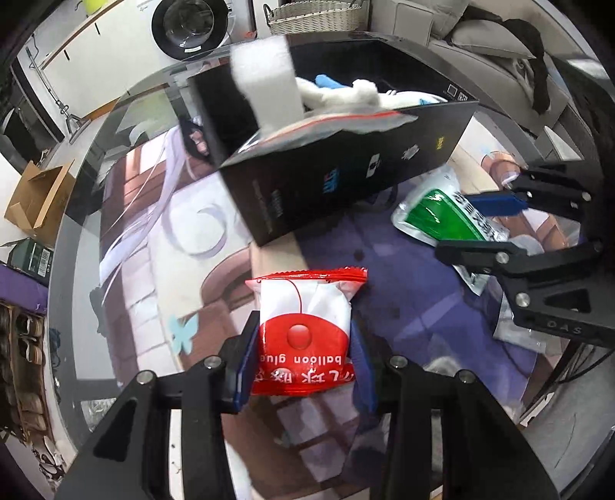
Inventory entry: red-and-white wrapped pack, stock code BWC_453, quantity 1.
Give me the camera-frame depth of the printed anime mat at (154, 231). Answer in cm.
15.5 centimetres or so.
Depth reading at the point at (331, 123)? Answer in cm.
It's about 7.9 centimetres away.
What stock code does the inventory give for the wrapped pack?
BWC_453
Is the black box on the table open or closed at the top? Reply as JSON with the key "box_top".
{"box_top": "open"}
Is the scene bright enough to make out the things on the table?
Yes, the scene is well lit and the things on the table are easy to make out.
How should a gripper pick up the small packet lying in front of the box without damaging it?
Grip it gently by its sides and avoid squeezing hard, so that the wrapper doesn't burst and the contents aren't crushed.
